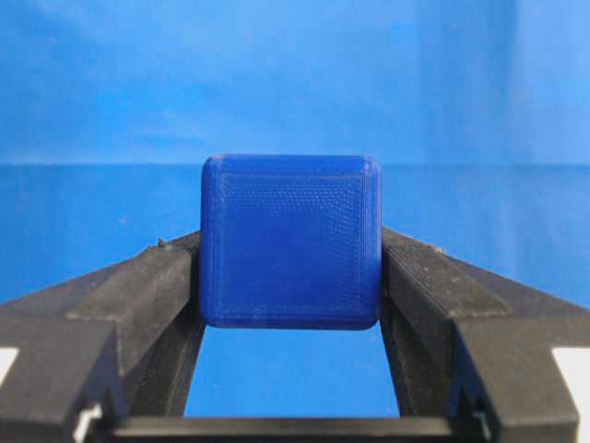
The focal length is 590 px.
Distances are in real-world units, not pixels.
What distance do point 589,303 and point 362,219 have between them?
312mm

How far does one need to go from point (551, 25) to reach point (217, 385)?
1.100 feet

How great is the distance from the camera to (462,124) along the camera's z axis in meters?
0.40

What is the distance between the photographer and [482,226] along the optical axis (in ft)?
1.28

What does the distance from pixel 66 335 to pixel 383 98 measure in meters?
0.34

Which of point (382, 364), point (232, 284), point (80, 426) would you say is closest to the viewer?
point (80, 426)

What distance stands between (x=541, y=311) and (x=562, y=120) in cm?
34.8

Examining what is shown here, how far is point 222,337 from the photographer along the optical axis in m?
0.39

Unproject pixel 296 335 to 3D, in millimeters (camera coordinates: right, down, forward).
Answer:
(8, 77, 384)

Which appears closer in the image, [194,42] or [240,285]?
[240,285]

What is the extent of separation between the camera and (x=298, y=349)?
383 millimetres

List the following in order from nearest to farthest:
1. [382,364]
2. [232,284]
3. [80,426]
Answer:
[80,426] → [232,284] → [382,364]

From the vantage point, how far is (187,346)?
14.1cm

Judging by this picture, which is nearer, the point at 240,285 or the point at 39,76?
the point at 240,285

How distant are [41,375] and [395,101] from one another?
1.148 ft

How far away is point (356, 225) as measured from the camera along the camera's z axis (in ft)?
0.45

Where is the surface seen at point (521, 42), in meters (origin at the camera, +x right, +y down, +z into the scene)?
(0.164, -0.121, 0.405)

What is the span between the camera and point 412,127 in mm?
402

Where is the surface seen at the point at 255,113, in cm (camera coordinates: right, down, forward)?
(-2.0, -7.2, 40.6)

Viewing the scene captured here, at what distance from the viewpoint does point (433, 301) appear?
0.10m

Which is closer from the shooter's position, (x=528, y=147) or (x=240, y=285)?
(x=240, y=285)

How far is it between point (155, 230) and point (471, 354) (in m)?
0.33

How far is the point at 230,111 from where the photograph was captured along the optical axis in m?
0.41
